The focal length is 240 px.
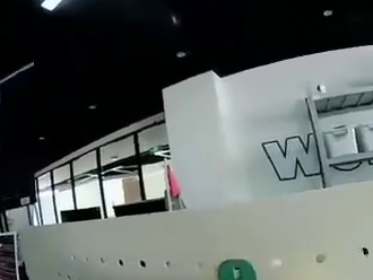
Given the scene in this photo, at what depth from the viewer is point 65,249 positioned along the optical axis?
22.2 cm

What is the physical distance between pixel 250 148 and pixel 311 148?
691 millimetres

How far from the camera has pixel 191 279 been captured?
0.14 m

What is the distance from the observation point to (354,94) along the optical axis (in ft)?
5.74

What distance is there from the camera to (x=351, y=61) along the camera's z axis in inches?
85.67

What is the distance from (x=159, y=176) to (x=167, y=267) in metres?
3.79

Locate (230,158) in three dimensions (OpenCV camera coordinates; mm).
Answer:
(473, 200, 2574)

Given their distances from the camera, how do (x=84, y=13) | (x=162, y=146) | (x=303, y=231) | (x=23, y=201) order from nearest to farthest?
(x=303, y=231)
(x=23, y=201)
(x=84, y=13)
(x=162, y=146)

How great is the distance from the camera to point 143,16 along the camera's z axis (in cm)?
204.5

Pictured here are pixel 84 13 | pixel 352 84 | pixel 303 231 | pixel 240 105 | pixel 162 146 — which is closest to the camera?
pixel 303 231

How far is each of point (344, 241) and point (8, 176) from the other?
614 millimetres

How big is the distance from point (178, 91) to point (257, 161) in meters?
1.31

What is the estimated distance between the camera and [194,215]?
0.15 metres

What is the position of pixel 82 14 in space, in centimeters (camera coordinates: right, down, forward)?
(-96.3, -119.6, 183.6)

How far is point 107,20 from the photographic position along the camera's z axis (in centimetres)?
199.0

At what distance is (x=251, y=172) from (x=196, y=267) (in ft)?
8.45

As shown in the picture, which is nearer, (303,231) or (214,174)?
(303,231)

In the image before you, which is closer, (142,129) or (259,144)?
(259,144)

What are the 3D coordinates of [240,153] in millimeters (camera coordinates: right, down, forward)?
(614, 143, 2699)

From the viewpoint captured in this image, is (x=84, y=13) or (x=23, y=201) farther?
(x=84, y=13)

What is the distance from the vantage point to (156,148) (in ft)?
12.87

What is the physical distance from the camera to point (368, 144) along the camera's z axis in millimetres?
1575

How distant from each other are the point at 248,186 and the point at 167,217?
2573 millimetres
